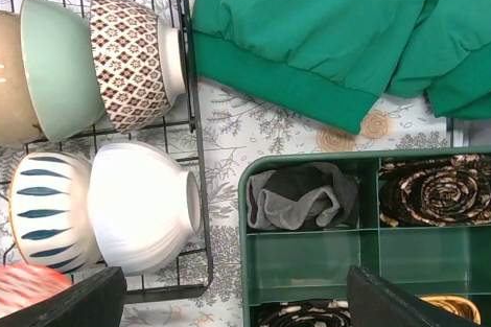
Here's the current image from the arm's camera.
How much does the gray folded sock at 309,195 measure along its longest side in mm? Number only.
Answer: 91
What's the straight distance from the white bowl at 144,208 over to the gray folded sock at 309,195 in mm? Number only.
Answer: 140
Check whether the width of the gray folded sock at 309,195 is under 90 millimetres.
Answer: yep
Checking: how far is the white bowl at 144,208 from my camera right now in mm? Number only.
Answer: 311
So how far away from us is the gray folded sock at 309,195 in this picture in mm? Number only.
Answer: 354
